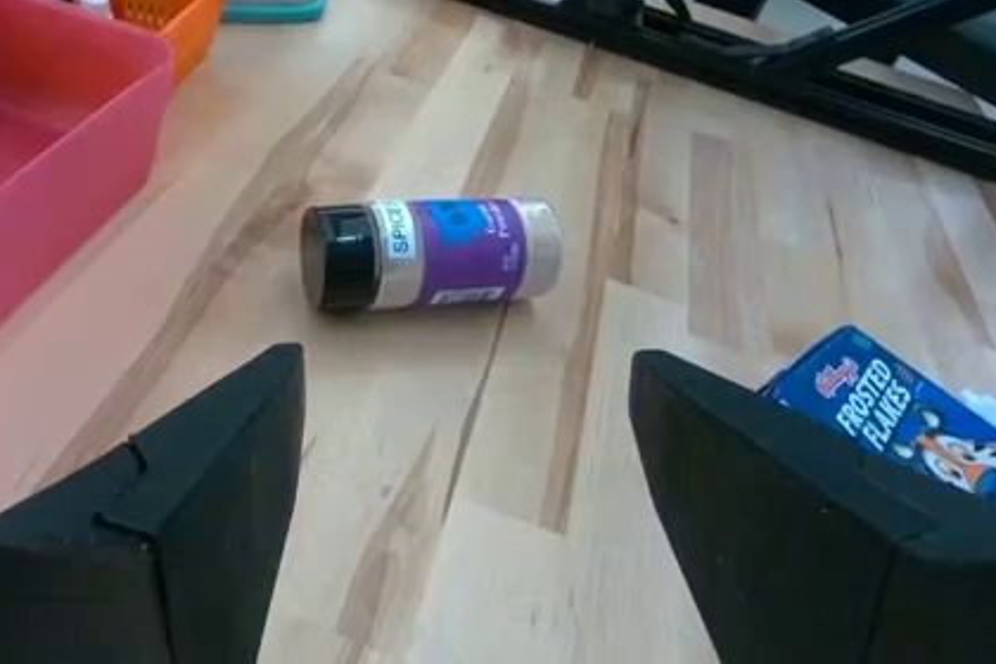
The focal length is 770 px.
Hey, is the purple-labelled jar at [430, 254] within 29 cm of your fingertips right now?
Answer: yes
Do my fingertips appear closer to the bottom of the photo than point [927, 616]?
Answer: no
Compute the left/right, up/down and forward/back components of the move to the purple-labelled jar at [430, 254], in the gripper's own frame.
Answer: 0.2 cm right; 5.8 cm down; 20.4 cm forward
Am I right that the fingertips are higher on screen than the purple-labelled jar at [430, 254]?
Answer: no
